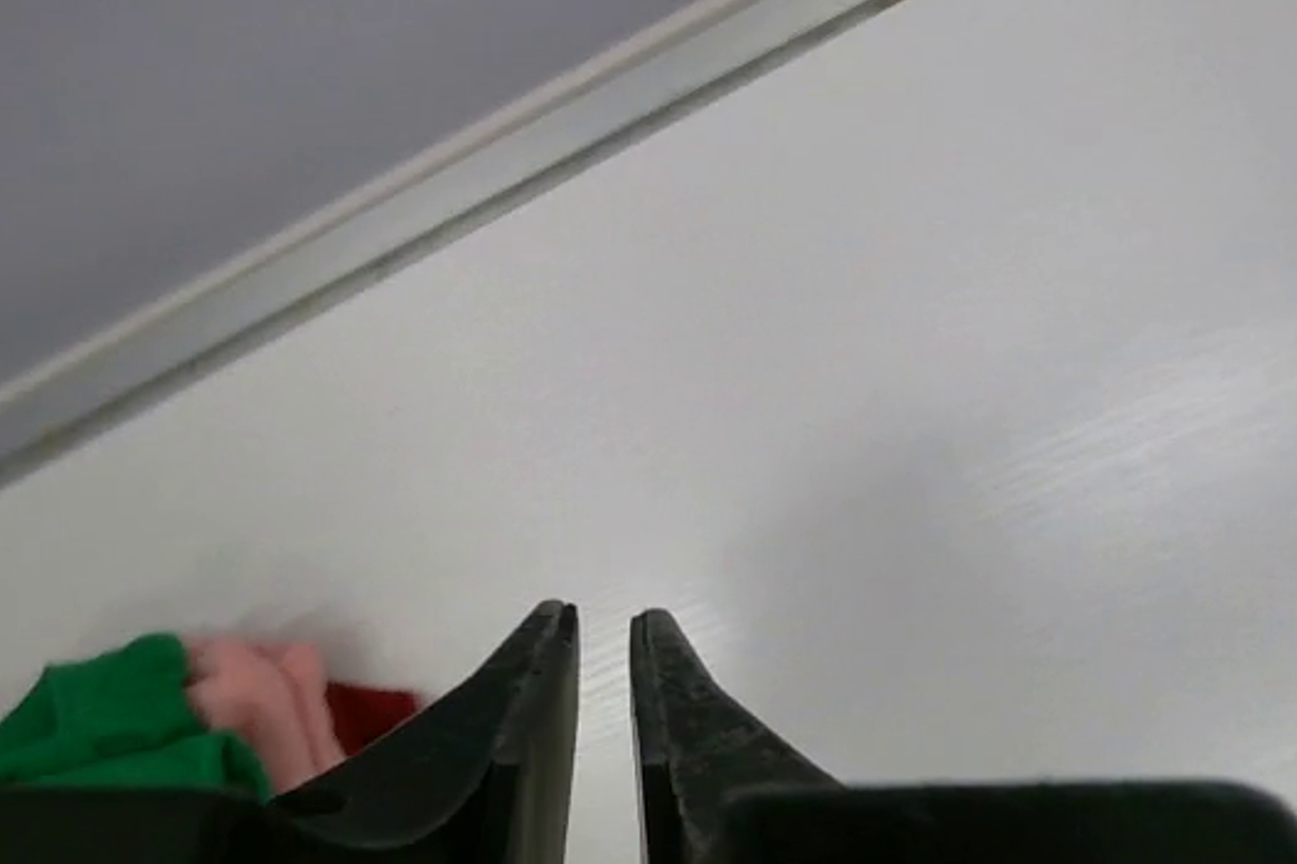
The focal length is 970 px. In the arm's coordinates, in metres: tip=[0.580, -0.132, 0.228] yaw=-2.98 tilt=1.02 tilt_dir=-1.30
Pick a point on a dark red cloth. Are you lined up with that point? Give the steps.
Dark red cloth: pixel (365, 710)
Spot straight below the gripper: (716, 622)
Error right in the image ~ -0.128 m
Error up in the image ~ -0.031 m
Image right, in the arm's axes = (cos(yaw), sin(yaw)) = (cos(-2.98), sin(-2.98)) = (-0.987, -0.161)
Image up, in the arm's axes = (-sin(yaw), cos(yaw)) = (0.161, -0.987)
Move = error right * image right + error up * image up = -0.128 * (-0.987, -0.161) + (-0.031) * (0.161, -0.987) = (0.121, 0.051) m
New position = tip + move = (0.580, -0.132) + (0.121, 0.051) = (0.701, -0.081) m
Distance to move = sqrt(0.121**2 + 0.051**2) = 0.131 m
Lined up (within 0.02 m)? 0.131 >= 0.02, so no
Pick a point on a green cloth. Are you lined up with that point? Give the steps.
Green cloth: pixel (107, 720)
Spot straight below the gripper: (716, 622)
Error right in the image ~ -0.202 m
Error up in the image ~ -0.032 m
Image right, in the arm's axes = (cos(yaw), sin(yaw)) = (cos(-2.98), sin(-2.98)) = (-0.987, -0.161)
Image up, in the arm's axes = (-sin(yaw), cos(yaw)) = (0.161, -0.987)
Move = error right * image right + error up * image up = -0.202 * (-0.987, -0.161) + (-0.032) * (0.161, -0.987) = (0.194, 0.064) m
New position = tip + move = (0.580, -0.132) + (0.194, 0.064) = (0.774, -0.068) m
Distance to move = sqrt(0.194**2 + 0.064**2) = 0.204 m
Lined up (within 0.02 m)? 0.204 >= 0.02, so no
